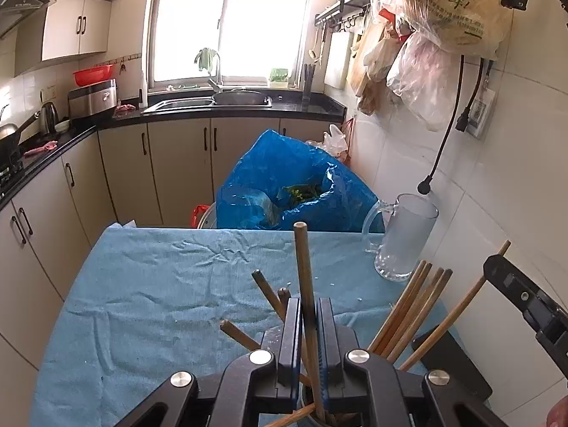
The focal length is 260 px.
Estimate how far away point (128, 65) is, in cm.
119.4
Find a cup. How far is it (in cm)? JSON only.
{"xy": [413, 214], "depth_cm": 39.4}
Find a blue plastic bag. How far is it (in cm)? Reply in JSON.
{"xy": [254, 199], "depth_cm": 72.0}
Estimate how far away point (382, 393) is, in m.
0.061
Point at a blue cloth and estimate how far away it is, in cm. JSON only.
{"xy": [149, 298], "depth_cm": 35.7}
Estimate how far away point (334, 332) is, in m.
0.092
